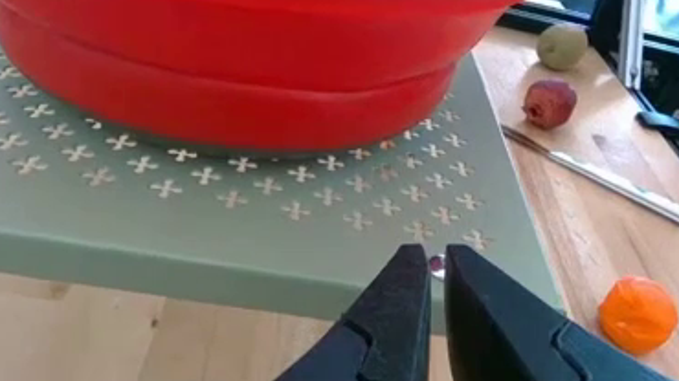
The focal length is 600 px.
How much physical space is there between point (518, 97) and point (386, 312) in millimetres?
563

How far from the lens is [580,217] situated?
17.78 inches

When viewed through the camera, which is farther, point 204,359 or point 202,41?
point 204,359

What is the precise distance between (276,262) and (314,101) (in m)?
0.04

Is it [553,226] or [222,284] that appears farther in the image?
[553,226]

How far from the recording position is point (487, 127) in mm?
207

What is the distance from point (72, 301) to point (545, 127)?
16.69 inches

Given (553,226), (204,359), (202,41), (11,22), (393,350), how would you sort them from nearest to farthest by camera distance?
1. (393,350)
2. (202,41)
3. (11,22)
4. (204,359)
5. (553,226)

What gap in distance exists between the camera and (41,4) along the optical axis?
0.12 meters

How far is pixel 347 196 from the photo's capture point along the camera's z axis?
16.1 cm

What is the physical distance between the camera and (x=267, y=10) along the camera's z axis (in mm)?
110

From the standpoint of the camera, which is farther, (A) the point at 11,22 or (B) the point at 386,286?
(A) the point at 11,22

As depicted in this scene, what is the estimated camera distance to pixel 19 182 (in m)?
0.14

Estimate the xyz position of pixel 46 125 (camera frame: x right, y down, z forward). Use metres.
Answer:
(-0.077, -0.017, 0.160)

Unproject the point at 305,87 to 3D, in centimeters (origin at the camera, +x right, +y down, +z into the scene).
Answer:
(-0.8, -2.4, 13.5)

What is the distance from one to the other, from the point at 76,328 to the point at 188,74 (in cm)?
20.7

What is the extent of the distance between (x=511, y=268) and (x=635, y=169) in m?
0.45

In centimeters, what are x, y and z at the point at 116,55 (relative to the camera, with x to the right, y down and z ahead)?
(-4.8, -2.9, 13.0)

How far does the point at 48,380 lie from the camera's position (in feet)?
0.89

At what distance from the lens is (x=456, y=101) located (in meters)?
0.22

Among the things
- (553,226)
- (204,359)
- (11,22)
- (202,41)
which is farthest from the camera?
(553,226)

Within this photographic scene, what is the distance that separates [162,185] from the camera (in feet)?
0.49

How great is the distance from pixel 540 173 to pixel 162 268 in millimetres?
415
